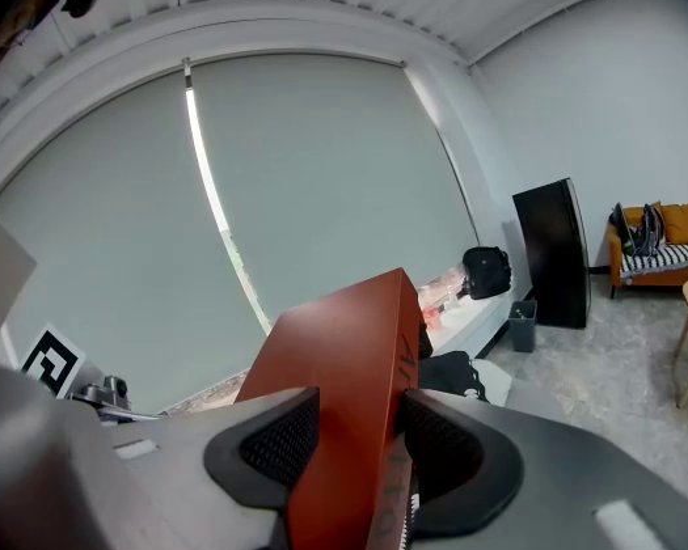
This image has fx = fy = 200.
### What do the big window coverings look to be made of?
Smooth fabric or vinyl

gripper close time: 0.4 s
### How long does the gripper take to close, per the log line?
The gripper close time is 0.4 s.

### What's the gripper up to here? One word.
Grasping

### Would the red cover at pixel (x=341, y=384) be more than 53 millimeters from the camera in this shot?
Yes

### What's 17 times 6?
17 times 6 is 102.

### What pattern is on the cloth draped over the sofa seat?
It has black and white stripes.

